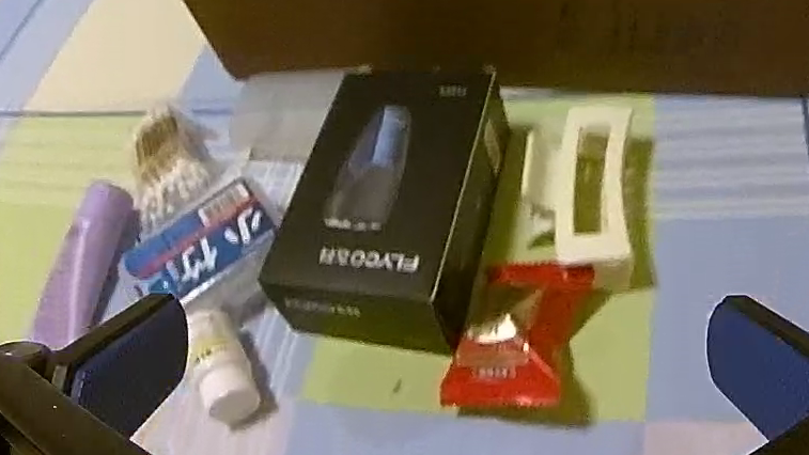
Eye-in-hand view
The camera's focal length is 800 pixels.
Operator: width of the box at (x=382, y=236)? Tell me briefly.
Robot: Maybe 8.7 cm.
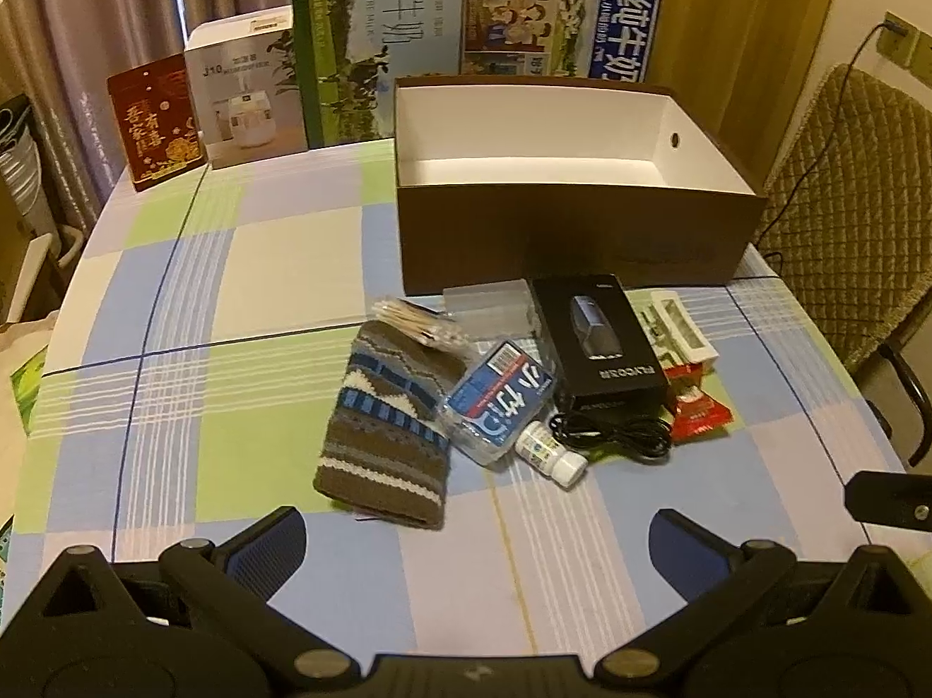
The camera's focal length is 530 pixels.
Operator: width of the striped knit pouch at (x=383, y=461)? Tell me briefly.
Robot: Maybe 8.1 cm.
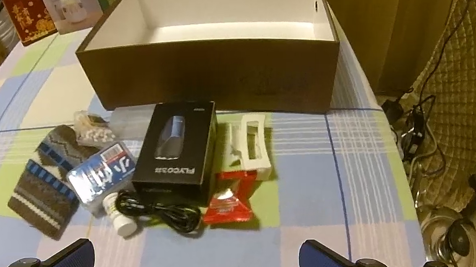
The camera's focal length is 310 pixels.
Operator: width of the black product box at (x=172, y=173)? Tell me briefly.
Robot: Maybe 8.5 cm.
